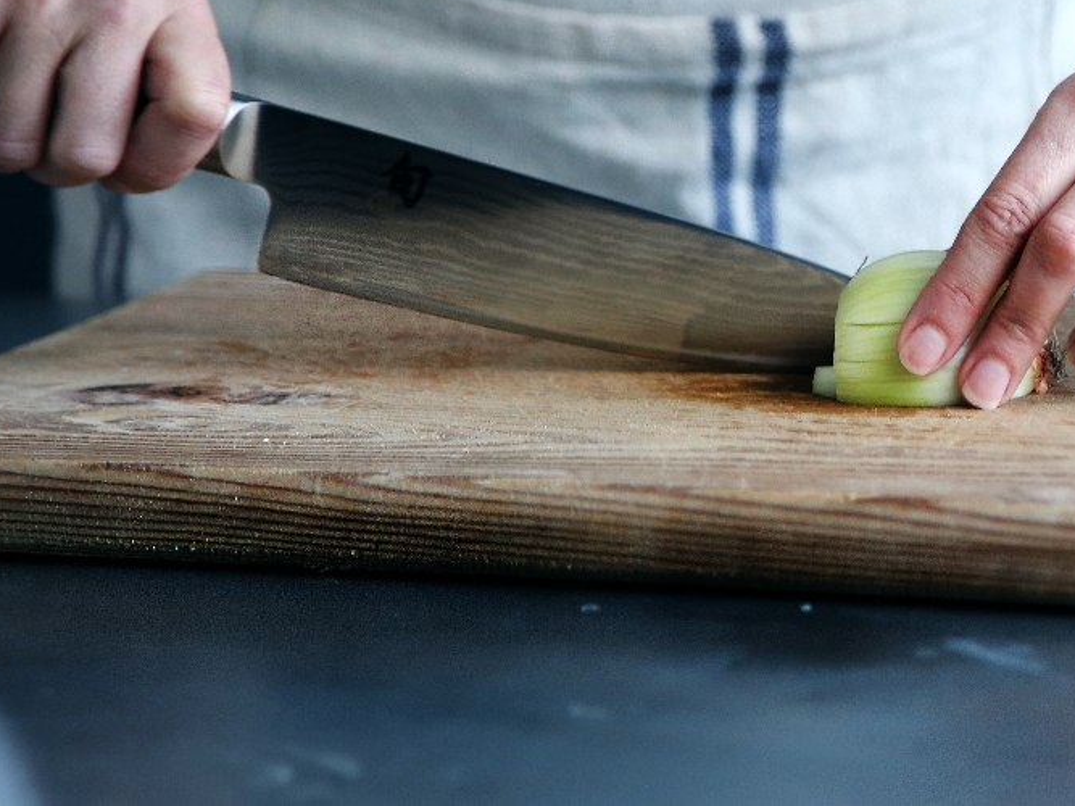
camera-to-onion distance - 67 centimeters
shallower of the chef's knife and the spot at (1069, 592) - the spot at (1069, 592)
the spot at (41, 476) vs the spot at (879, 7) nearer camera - the spot at (41, 476)
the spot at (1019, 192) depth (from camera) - 66 centimeters
